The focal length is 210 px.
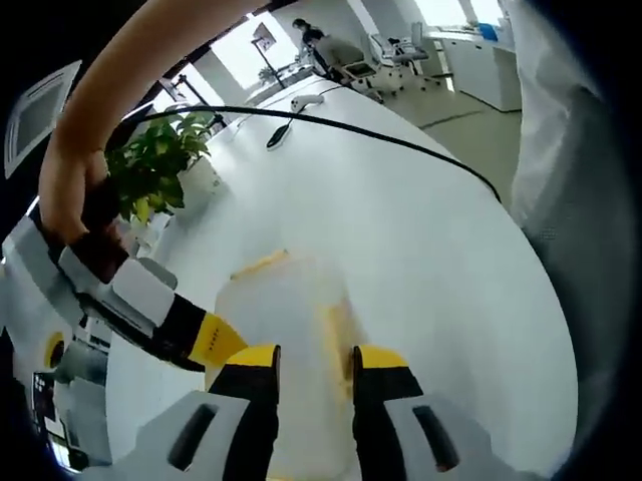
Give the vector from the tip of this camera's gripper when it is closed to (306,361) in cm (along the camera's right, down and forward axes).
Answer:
(-0.8, 5.7, 5.7)

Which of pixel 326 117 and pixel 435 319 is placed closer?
pixel 435 319

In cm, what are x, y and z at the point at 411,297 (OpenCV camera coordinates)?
(8.5, 4.4, 17.5)

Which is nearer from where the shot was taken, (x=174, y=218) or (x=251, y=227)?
(x=251, y=227)

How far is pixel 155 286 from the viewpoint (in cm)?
7.3

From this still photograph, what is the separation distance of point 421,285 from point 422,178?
0.144 metres

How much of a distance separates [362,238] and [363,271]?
4.0cm

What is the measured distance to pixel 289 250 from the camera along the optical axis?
11.05 inches

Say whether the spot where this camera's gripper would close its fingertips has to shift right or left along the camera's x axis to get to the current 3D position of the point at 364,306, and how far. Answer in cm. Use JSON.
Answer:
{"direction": "right", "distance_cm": 4.7}

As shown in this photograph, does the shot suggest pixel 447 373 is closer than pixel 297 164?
Yes

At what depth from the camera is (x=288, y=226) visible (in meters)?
0.307

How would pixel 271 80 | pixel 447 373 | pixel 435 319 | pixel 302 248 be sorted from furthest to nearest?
pixel 271 80
pixel 302 248
pixel 435 319
pixel 447 373

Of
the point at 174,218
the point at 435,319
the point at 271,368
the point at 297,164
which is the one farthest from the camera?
the point at 174,218

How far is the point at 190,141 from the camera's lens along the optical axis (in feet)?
1.430

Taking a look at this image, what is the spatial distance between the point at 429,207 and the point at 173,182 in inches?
21.73

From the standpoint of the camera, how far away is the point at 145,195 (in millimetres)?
380

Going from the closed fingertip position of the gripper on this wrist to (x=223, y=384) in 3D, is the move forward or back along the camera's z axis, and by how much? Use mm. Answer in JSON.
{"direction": "back", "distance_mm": 61}

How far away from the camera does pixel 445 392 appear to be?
0.115 m

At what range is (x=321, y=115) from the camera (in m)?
0.525

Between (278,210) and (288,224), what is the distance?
0.048 metres

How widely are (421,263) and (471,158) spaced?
1585mm

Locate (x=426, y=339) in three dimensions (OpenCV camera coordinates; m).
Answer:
(0.091, 0.076, 0.148)

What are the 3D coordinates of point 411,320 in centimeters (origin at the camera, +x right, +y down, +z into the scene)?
(8.1, 6.2, 16.4)

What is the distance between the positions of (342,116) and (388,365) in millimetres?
537

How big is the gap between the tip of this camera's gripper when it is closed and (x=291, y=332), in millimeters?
93

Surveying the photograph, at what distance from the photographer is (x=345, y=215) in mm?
266

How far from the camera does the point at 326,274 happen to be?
0.232 m
